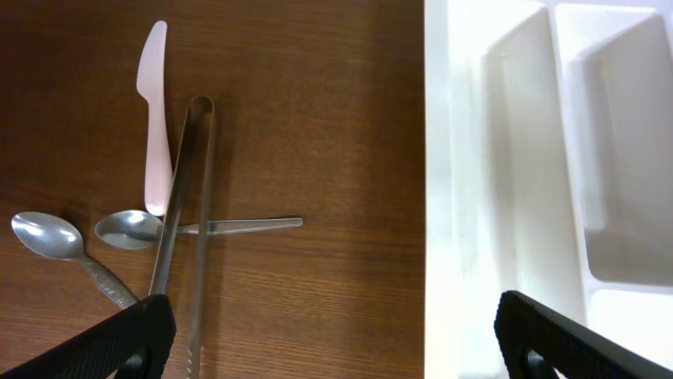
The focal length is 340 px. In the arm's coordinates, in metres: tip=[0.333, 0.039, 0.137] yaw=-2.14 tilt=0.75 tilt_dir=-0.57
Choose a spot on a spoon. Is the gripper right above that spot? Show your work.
Spoon: at (47, 235)
Spot straight below the gripper: (336, 301)
Gap right in the picture: about -0.195 m
Gap up in the picture: about 0.040 m
Picture right, in the arm's axes = (cos(yaw), sin(yaw)) = (cos(-2.14), sin(-2.14)) = (-0.539, -0.842)
Picture up, in the arm's axes = (-sin(yaw), cos(yaw)) = (0.842, -0.539)
Move = gap right * picture right + gap up * picture up = -0.195 * (-0.539, -0.842) + 0.040 * (0.842, -0.539) = (0.139, 0.143) m
Target = tip + move = (0.333, 0.039) + (0.139, 0.143) = (0.472, 0.182) m
Distance to move = sqrt(0.139^2 + 0.143^2) = 0.199 m
Lined up (within 0.02 m)? 0.199 >= 0.02, so no
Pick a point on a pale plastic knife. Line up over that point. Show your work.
Pale plastic knife: at (150, 67)
Spot straight below the gripper: (336, 301)
Gap right in the picture: about -0.157 m
Gap up in the picture: about 0.184 m
Picture right, in the arm's axes = (cos(yaw), sin(yaw)) = (cos(-2.14), sin(-2.14)) = (-0.539, -0.842)
Picture up, in the arm's axes = (-sin(yaw), cos(yaw)) = (0.842, -0.539)
Move = gap right * picture right + gap up * picture up = -0.157 * (-0.539, -0.842) + 0.184 * (0.842, -0.539) = (0.240, 0.033) m
Target = tip + move = (0.333, 0.039) + (0.240, 0.033) = (0.573, 0.072) m
Distance to move = sqrt(0.240^2 + 0.033^2) = 0.242 m
Lined up before the move (within 0.02 m)? 0.242 >= 0.02, so no
